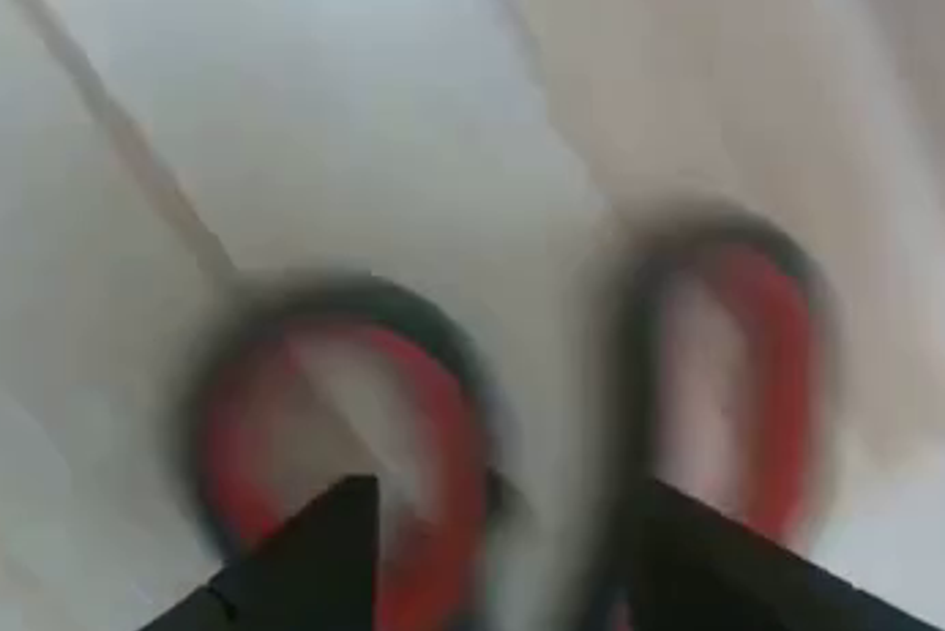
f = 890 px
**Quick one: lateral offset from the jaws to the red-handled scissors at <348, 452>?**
Left by 2.0 cm

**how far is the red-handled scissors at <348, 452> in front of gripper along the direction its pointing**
About 0.7 cm

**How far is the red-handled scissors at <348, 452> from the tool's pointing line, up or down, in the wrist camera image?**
Up by 0.4 cm

